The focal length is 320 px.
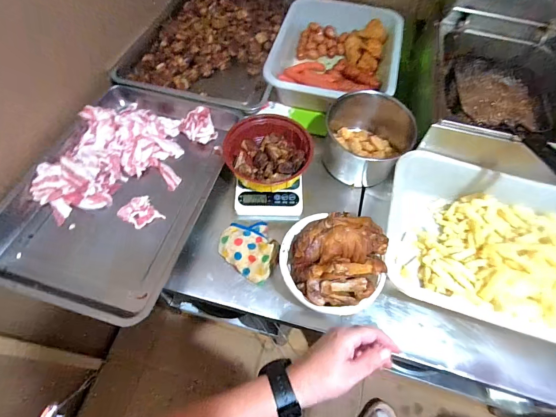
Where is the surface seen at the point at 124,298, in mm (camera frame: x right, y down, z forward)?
(-253, 148, 529)

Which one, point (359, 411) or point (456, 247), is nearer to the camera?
point (456, 247)

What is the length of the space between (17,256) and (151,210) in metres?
0.239

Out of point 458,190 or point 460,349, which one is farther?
point 458,190

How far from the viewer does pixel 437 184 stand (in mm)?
636

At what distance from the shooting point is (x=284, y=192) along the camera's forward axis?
0.643 meters

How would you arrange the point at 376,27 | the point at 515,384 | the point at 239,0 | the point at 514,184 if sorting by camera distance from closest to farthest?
1. the point at 515,384
2. the point at 514,184
3. the point at 376,27
4. the point at 239,0

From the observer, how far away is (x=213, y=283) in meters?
0.560

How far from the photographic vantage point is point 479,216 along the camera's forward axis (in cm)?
60.1

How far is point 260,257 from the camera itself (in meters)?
0.556

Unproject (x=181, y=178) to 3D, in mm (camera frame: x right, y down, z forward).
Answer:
(-200, -62, 666)

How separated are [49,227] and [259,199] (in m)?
0.397

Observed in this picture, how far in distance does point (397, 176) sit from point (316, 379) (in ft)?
1.319

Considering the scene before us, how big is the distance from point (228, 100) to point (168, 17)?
1.123 ft

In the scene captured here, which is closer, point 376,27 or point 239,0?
point 376,27

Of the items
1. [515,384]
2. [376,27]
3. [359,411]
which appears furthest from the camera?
[359,411]

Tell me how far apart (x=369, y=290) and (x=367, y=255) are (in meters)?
0.055

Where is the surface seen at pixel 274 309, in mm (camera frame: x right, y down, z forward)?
(-6, 171, 543)

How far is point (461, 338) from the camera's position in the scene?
530 mm

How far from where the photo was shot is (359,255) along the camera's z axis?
47.5cm

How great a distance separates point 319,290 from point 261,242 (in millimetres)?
143

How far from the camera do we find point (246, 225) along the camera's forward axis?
2.058 ft

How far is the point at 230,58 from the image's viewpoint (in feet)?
2.766
